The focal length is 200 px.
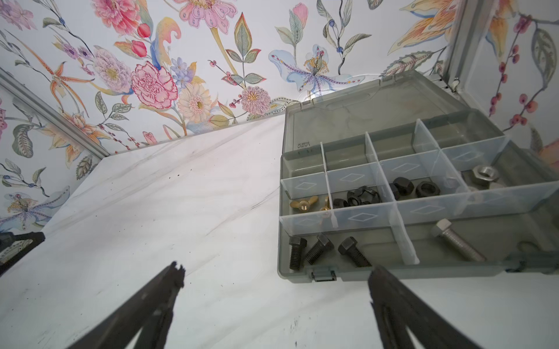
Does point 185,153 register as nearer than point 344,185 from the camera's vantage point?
No

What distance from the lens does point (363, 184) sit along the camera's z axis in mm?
303

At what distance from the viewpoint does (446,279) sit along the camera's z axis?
8.52 inches

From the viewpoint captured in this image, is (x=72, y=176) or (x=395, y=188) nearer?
(x=395, y=188)

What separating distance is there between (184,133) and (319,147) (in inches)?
21.29

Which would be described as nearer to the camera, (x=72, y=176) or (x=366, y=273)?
(x=366, y=273)

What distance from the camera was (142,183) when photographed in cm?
57.1

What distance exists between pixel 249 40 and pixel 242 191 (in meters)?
0.34

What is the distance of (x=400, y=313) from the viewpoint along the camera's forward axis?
0.240 ft

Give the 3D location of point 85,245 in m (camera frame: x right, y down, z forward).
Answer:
(-0.464, 0.188, 0.485)

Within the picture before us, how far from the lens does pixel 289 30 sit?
1.458 ft

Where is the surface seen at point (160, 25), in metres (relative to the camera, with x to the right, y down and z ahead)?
(-0.270, -0.317, 0.471)

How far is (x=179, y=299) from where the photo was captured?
314mm

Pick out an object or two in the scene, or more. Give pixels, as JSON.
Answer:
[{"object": "plastic box", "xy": [296, 273]}, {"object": "organiser box", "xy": [393, 273]}]

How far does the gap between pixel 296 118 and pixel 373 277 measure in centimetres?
42.1

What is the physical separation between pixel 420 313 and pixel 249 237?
294mm

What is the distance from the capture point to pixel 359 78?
0.49m

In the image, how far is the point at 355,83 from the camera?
1.641ft
